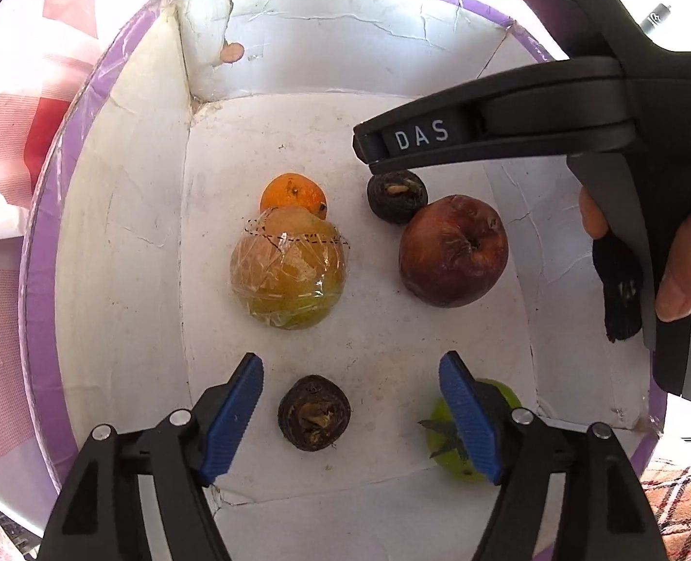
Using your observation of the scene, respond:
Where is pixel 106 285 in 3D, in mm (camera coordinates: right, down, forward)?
(-89, 2, 86)

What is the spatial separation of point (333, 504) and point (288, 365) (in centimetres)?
9.1

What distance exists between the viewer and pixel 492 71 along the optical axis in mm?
179

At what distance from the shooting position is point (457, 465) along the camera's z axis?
125 millimetres

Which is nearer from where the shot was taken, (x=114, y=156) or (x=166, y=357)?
(x=114, y=156)

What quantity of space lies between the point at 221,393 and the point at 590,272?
209mm

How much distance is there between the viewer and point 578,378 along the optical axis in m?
0.152

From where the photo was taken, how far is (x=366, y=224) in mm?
194

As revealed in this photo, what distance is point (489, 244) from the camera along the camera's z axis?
147mm

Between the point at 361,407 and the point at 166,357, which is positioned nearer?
the point at 166,357

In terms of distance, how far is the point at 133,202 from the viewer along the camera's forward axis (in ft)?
0.359

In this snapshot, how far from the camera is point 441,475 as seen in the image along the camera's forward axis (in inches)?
6.15

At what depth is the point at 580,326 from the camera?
0.503 feet

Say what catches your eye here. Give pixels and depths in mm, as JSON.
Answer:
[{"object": "small orange", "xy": [294, 194], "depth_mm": 154}, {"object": "wrinkled dark red apple", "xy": [453, 251], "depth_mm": 142}, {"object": "green fruit", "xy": [443, 441], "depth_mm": 133}]

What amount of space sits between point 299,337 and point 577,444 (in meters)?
0.147

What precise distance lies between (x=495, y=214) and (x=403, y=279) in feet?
0.217

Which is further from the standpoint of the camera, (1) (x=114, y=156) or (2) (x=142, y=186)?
(2) (x=142, y=186)

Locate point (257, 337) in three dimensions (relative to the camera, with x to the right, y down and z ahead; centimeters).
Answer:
(-5.1, 3.3, 16.5)
